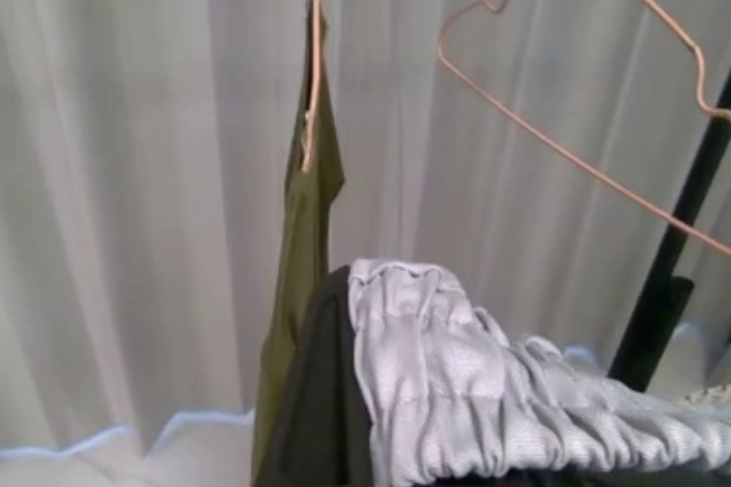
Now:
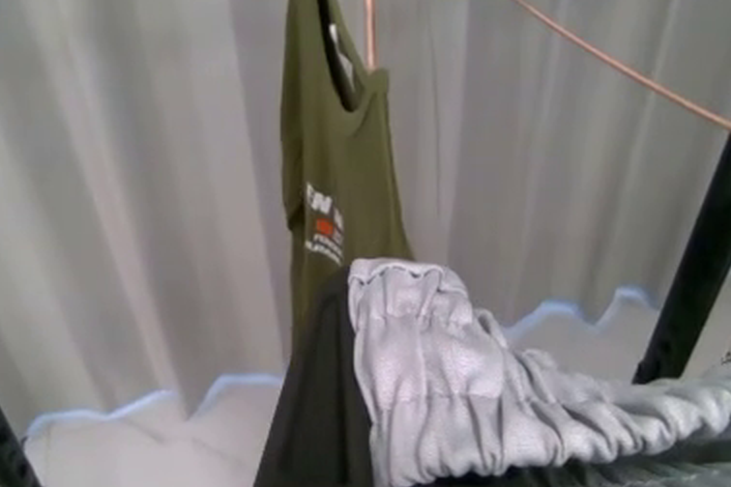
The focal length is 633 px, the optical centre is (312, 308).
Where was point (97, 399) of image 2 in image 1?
[51, 436]
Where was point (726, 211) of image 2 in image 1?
[664, 293]
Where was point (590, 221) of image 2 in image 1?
[543, 283]
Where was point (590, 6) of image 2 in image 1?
[549, 86]
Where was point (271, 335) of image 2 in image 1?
[231, 378]
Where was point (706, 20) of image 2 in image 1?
[653, 106]
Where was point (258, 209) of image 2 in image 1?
[225, 255]
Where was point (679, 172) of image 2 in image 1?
[626, 243]
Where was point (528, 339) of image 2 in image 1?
hidden
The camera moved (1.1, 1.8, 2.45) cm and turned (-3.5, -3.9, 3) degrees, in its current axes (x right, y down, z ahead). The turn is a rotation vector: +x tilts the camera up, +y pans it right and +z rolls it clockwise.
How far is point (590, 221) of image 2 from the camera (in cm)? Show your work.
Same point in image 1: (543, 283)
Lens distortion: small
Without the rotation = (543, 283) rotated by (3.5, 3.9, -3) degrees = (592, 229)
Parallax in y = 229 - 221 = 8 px, too small to triangulate
Depth by eye ≈ 142.5 cm
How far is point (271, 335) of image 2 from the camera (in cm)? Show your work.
Same point in image 1: (231, 378)
Lens distortion: small
Without the rotation = (231, 378) rotated by (3.5, 3.9, -3) degrees = (277, 342)
Parallax in y = 342 - 335 = 7 px, too small to triangulate
Depth by eye ≈ 139.6 cm
